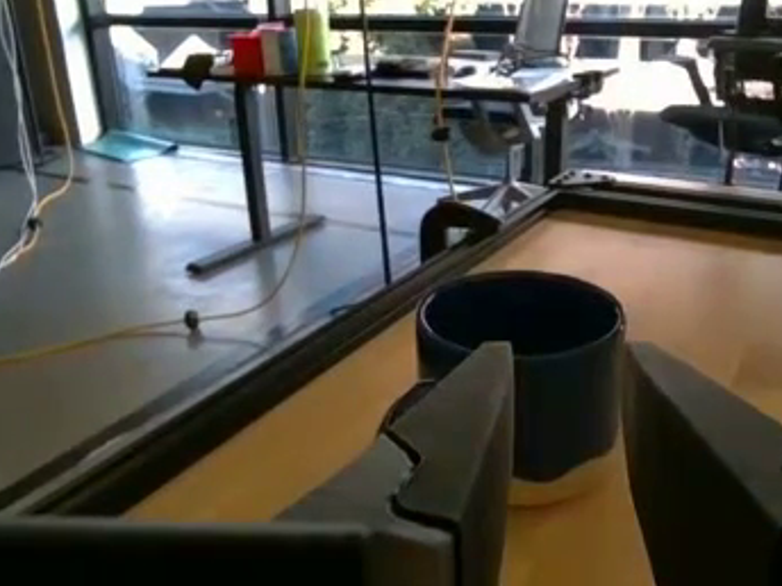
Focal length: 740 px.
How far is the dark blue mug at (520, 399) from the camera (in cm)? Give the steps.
Real span ~ 12.9 cm
Edges: (520, 273), (520, 503)
Span in pixels = 503 - 273 = 230 px
Distance = focal length * real span / span in pixels = 740 * 12.9 / 230 = 41.5 cm
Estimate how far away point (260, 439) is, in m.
0.42
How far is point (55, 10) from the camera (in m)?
4.11
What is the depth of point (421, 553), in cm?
4.9
